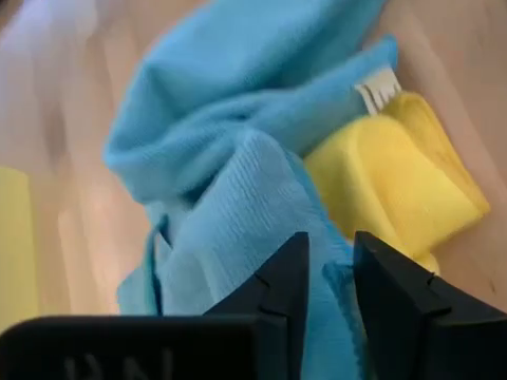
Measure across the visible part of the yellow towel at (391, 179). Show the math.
True span ≈ 7.7 cm
Opposite edges: (355, 121), (434, 247)
Apparent span = √((434 - 355)² + (247 - 121)²) = 149 px
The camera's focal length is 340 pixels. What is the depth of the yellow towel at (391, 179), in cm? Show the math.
Depth = focal length × true span / apparent span = 340 × 7.7 / 149 = 17.6 cm
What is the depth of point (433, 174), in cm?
17.9
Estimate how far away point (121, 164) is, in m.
0.176
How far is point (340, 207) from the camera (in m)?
0.177
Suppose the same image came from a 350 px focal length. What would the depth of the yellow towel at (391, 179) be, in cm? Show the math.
Depth = focal length × true span / apparent span = 350 × 7.7 / 149 = 18.1 cm
